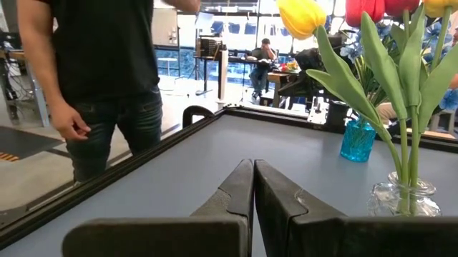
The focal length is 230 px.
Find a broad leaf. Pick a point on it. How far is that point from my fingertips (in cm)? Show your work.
Where the fingertips would meet: pixel (252, 171), depth ≈ 11.0 cm
Broad leaf: pixel (381, 63), depth ≈ 20.5 cm
Ahead = object depth - fingertip depth = 20.5 - 11.0 = 9.5 cm
Right of the fingertips ≈ 12.4 cm
Down from the fingertips ≈ -8.0 cm
Distance = √(ahead² + right² + down²) = √(9.5² + 12.4² + (-8.0)²) = 17.6 cm
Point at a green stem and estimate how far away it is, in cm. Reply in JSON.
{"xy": [438, 46], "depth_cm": 20.8}
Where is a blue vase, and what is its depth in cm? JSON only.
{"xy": [360, 132], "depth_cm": 51.2}
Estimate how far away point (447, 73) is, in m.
0.199
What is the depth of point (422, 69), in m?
0.209
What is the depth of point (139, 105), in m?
0.777
